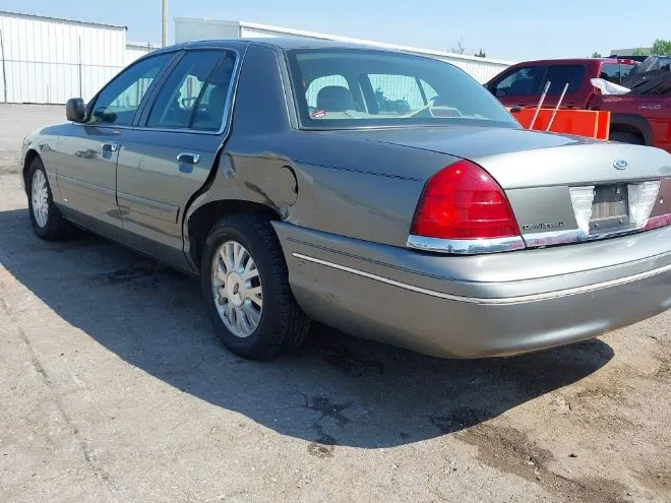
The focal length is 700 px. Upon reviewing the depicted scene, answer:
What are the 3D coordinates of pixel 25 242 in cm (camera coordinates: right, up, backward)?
(-259, 8, -590)

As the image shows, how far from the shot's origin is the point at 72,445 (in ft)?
9.10

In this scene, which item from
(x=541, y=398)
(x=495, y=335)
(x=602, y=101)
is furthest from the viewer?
(x=602, y=101)

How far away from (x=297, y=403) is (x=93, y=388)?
3.12 feet

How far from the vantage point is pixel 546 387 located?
337 cm

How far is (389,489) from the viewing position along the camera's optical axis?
99.6 inches

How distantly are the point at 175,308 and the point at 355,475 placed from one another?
6.86 feet

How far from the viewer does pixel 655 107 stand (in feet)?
29.3

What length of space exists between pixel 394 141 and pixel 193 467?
152cm

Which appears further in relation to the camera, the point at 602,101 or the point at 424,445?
the point at 602,101

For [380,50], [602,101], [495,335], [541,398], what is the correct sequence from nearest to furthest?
[495,335] → [541,398] → [380,50] → [602,101]

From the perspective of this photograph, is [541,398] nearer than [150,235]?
Yes

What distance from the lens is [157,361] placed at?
357cm

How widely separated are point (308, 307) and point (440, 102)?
4.56 feet

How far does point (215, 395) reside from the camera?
321 cm

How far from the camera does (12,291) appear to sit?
4612 millimetres

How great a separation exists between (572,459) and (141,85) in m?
3.39

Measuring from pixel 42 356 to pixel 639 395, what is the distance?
9.64ft

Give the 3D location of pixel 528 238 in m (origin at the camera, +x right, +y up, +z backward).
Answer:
(0.74, 0.05, -2.70)

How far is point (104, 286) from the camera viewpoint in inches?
187

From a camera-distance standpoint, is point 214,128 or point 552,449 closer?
point 552,449

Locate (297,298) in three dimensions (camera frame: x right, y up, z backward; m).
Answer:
(-0.17, -0.21, -3.19)

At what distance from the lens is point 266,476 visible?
2.59 metres
